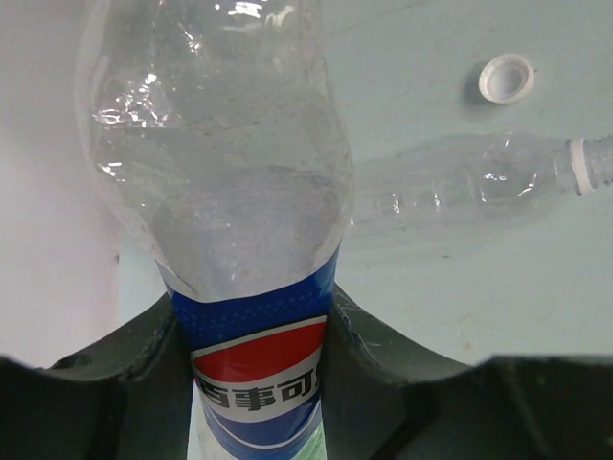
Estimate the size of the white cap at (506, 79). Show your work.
Real size ≈ 3.3 cm
Edges: (489, 62), (523, 96)
Size in pixels = sqrt((523 - 489)^2 + (96 - 62)^2) = 48 px
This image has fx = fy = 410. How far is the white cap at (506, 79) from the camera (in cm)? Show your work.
Distance = focal length * real size / size in pixels = 410 * 3.3 / 48 = 28.2 cm
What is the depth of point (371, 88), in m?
0.35
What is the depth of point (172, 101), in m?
0.08
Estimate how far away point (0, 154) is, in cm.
55.1
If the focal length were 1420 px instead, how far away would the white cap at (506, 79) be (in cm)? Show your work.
Distance = focal length * real size / size in pixels = 1420 * 3.3 / 48 = 97.6 cm
